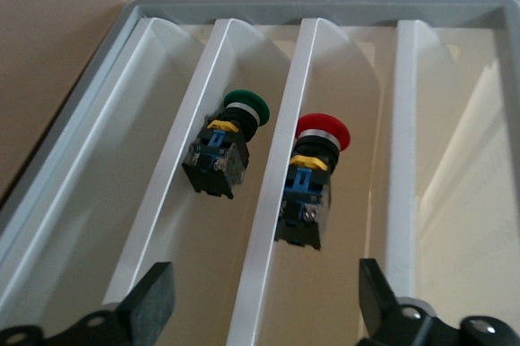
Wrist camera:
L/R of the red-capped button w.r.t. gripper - Right.
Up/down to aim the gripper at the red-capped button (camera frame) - Up.
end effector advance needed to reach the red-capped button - 5.2 centimeters.
